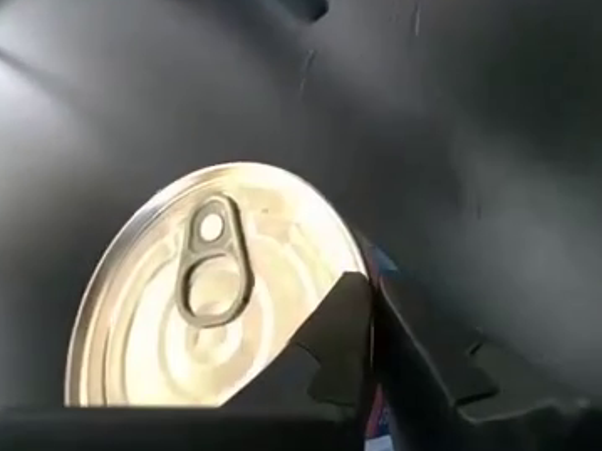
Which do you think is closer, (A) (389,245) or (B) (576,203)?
(B) (576,203)

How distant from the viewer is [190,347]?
126 mm

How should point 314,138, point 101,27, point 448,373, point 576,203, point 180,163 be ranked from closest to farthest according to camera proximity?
point 448,373, point 576,203, point 314,138, point 180,163, point 101,27

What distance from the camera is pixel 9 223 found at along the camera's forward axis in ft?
0.783

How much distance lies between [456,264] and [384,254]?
0.77 inches

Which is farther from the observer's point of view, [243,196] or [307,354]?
[243,196]

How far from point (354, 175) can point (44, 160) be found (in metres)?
0.154

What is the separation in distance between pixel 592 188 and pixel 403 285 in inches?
2.28

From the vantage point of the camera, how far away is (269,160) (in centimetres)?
17.4

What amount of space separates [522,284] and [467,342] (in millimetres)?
57

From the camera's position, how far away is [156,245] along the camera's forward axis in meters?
0.140

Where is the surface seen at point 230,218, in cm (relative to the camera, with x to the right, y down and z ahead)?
(-1.6, -0.2, 12.9)

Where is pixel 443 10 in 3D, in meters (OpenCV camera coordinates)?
(0.042, -0.064, 0.156)

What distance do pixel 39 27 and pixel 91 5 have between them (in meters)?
0.040

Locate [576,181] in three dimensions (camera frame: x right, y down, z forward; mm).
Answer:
(64, -10, 123)

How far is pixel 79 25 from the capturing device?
0.261 meters

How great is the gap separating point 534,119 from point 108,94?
17.3 centimetres

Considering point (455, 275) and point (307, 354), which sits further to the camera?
point (455, 275)

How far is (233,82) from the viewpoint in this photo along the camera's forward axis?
193mm

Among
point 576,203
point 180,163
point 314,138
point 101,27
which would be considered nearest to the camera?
point 576,203

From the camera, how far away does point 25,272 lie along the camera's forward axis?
0.221 metres

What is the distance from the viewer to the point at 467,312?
0.128m

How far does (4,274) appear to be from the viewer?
229 mm
